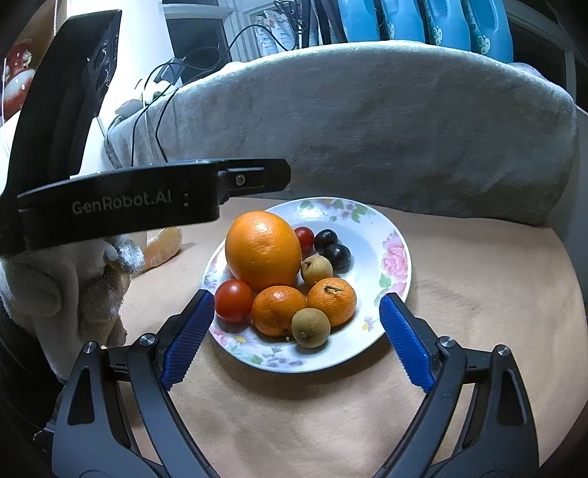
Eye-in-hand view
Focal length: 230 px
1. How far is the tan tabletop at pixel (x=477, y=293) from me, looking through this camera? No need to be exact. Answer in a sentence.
The camera sees the tan tabletop at pixel (x=477, y=293) at a depth of 144mm.
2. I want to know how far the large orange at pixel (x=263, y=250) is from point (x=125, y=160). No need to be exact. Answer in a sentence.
Measured point to point, the large orange at pixel (x=263, y=250) and point (x=125, y=160) are 449mm apart.
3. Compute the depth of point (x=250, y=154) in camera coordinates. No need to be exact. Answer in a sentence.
Relative to the camera, point (x=250, y=154) sits at a depth of 275mm.
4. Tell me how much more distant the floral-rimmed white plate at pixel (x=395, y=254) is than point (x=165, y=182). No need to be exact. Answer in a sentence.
Depth-wise, the floral-rimmed white plate at pixel (x=395, y=254) exceeds point (x=165, y=182) by 107mm.
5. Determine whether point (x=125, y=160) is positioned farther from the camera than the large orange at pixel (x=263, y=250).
yes
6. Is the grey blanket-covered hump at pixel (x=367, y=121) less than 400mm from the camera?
yes
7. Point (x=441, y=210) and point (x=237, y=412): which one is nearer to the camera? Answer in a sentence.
When point (x=441, y=210) and point (x=237, y=412) are compared by distance to the camera, the closer is point (x=237, y=412).
